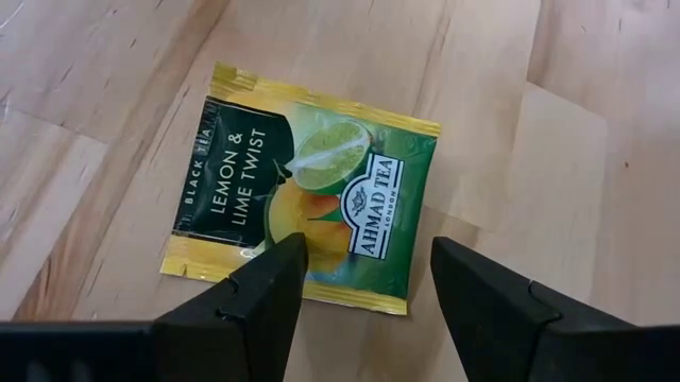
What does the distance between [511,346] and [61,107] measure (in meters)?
0.136

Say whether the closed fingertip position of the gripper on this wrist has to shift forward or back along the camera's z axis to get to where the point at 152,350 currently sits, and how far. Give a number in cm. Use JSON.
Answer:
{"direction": "back", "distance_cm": 7.5}

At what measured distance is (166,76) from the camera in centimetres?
11.1

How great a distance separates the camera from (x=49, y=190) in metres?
0.099

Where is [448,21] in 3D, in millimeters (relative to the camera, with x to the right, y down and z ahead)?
(43, -70, 138)

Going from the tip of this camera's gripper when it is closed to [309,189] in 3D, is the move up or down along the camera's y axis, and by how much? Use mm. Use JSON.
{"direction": "up", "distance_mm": 21}

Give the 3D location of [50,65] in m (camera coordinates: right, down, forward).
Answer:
(-0.090, -0.040, 0.105)

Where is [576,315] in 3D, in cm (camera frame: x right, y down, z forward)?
(4.2, 2.2, 6.1)

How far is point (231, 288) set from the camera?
70 mm

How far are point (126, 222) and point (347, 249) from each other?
67 mm

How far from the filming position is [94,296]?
0.321 ft

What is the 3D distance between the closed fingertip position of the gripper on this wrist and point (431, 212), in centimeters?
2.5

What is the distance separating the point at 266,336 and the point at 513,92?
129 millimetres

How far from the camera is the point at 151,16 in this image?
0.113 metres

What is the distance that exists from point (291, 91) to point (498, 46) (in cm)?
9.2

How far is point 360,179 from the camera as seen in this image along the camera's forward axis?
0.103 meters

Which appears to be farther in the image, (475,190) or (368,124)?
(475,190)

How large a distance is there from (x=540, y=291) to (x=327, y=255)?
2.18 inches

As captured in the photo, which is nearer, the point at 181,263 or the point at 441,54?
the point at 181,263

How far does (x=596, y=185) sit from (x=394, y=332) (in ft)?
0.337

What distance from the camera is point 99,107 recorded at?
0.106 metres

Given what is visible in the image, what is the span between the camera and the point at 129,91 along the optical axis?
108mm

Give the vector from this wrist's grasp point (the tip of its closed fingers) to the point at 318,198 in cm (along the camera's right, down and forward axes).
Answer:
(-1.7, -1.8, -0.8)

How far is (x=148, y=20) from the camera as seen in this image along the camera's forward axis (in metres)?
0.113

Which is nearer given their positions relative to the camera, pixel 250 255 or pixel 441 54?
pixel 250 255
